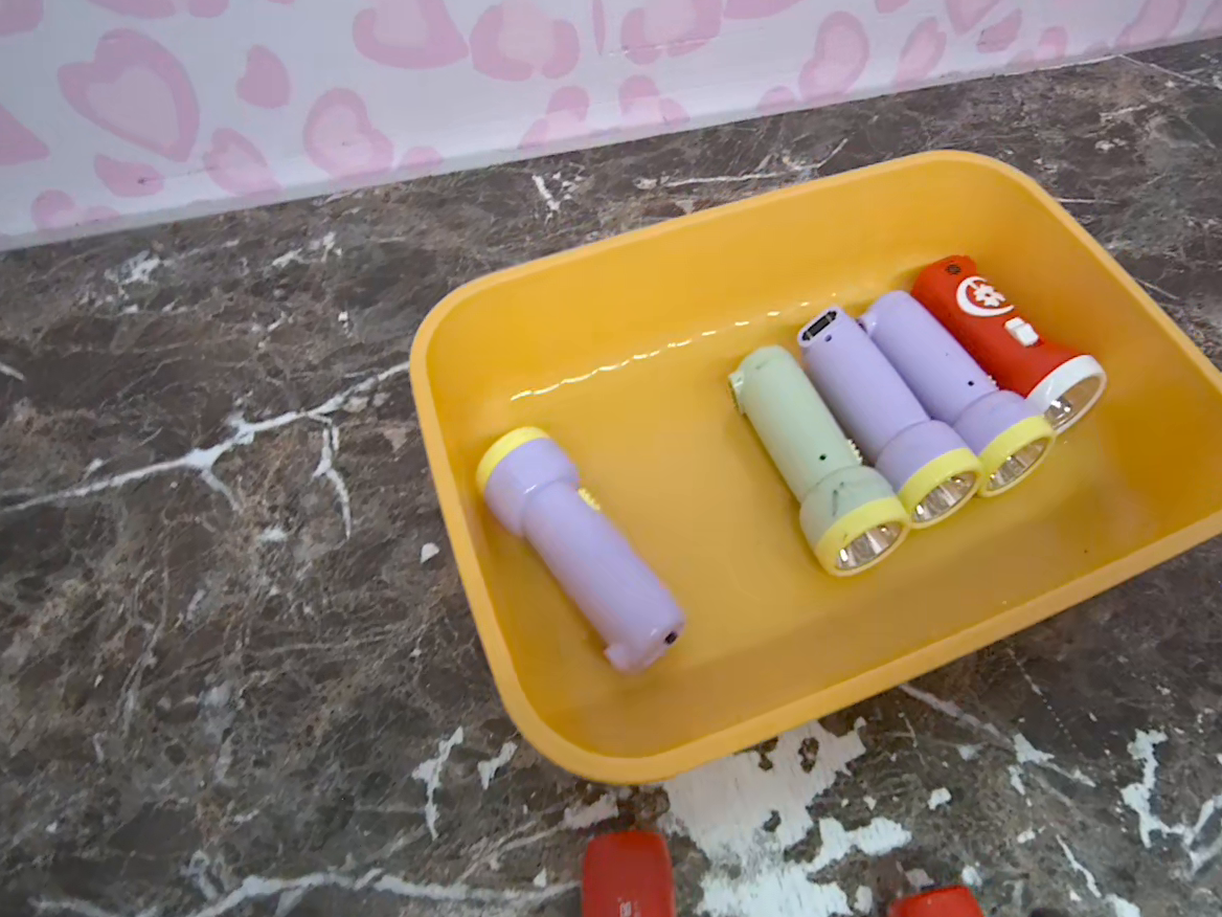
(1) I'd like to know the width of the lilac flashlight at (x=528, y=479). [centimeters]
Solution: 3.5 centimeters
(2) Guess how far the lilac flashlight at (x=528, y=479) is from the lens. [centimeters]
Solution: 33.3 centimeters
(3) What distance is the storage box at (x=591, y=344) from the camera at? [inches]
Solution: 15.7 inches
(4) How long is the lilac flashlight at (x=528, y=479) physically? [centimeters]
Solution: 12.2 centimeters
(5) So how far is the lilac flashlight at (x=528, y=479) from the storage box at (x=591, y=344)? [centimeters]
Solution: 10.3 centimeters
